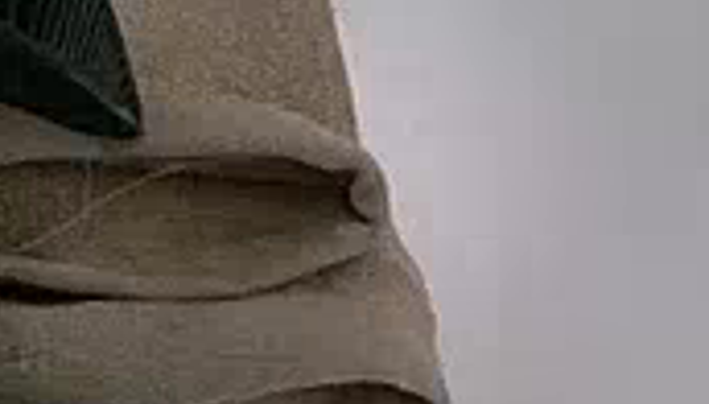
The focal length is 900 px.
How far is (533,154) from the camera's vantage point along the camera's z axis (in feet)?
1.011

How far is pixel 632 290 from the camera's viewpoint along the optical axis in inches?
11.09

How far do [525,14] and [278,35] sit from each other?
0.129 metres

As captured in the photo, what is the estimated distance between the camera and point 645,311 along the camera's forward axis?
278 millimetres

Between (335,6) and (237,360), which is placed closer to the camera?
(237,360)

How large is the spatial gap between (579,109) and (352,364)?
0.570 ft

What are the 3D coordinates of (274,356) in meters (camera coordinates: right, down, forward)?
(-0.017, 0.035, 0.202)

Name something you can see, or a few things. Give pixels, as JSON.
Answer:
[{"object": "brown towel", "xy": [195, 2]}]

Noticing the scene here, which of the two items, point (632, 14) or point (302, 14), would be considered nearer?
point (302, 14)

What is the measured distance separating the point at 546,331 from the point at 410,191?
0.058 meters

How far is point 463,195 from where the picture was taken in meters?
0.279

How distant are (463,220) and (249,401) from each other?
97 mm

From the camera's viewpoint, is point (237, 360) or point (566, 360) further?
point (566, 360)

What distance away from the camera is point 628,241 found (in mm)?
298

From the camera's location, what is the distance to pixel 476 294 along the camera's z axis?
0.254 m

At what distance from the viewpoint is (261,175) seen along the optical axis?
244 mm

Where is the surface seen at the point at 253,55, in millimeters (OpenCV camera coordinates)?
(-29, -43, 273)

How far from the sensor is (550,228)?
11.26 inches
